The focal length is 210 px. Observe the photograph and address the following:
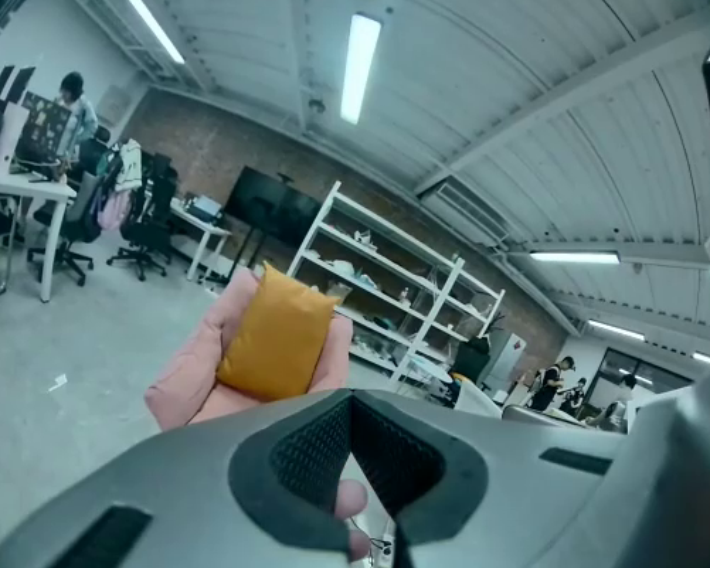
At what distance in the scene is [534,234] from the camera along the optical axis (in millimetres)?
2664

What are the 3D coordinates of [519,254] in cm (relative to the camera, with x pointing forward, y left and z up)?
(306.4, -273.1, 49.4)

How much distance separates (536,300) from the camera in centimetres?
403.7

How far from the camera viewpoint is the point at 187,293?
2057mm

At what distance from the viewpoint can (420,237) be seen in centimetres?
344.1

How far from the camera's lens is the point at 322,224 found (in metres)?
2.574

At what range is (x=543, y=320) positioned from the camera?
4.178m

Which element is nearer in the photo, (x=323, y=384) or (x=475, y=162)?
(x=323, y=384)

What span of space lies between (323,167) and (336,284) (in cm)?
185.4

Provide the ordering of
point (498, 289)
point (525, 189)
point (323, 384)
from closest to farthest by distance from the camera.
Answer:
1. point (323, 384)
2. point (525, 189)
3. point (498, 289)

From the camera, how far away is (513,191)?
2.188 meters

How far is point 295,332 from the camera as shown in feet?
2.734

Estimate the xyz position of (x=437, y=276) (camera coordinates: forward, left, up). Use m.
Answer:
(3.517, -1.395, 0.121)

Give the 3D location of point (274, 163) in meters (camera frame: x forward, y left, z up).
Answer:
(2.955, 1.248, 1.882)

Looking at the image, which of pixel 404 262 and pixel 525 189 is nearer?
pixel 525 189

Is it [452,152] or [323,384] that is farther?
[452,152]

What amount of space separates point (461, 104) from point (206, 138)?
3.715m

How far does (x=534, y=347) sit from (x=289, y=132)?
6773mm

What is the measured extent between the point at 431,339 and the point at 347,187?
9.629 ft

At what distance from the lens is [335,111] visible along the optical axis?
2427 mm

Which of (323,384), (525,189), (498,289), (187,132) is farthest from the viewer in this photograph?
(498,289)

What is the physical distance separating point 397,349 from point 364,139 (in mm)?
3361

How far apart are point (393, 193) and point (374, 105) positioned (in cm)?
143.7
